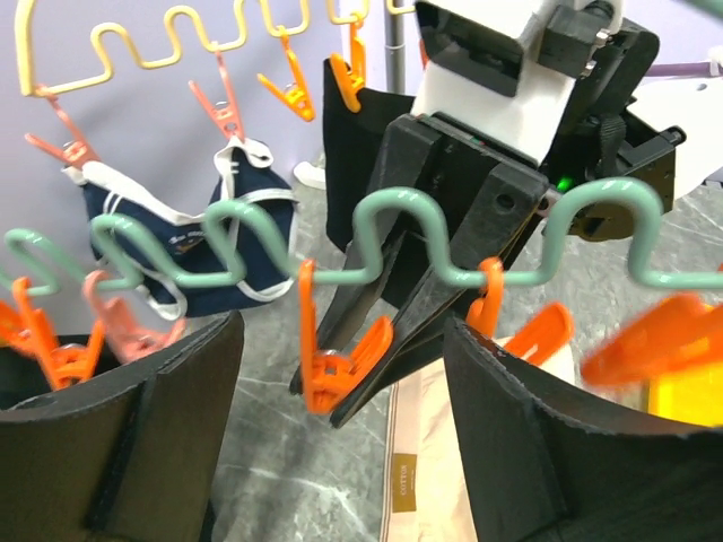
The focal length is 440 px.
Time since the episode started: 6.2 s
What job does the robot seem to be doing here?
It seems to be handling fabric items on hanging racks fitted with clips.
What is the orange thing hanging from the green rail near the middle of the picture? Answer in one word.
Clip
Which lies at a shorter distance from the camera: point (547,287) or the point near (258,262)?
The point near (258,262)
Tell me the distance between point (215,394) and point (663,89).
Roughly 12.3in
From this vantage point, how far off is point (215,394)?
Roughly 4.8in
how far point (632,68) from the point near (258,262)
Roughly 14.0in
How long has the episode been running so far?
The episode has been running for 6.2 seconds.
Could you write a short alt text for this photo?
A robot's wrist camera looks past a wavy green rail with orange clips toward another black gripper and some hanging fabric items.
